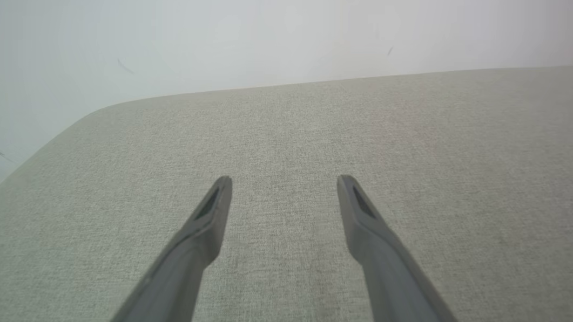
- Does the point at (269, 101) lie beyond 0.2 m of the camera? Yes or no?
= Yes
- Where along the depth axis is the point at (131, 188), counting from the camera? Answer in meters. Digits only.
= 0.234
- Give me the depth of the point at (307, 206). Answer in meters. Digits only.
= 0.200
- Find the distance between the point at (526, 159) and the camera. Answer in meters. Digits only.
= 0.225
- For this photo, is the point at (370, 158) or the point at (415, 7) closer to the camera?
= point at (370, 158)
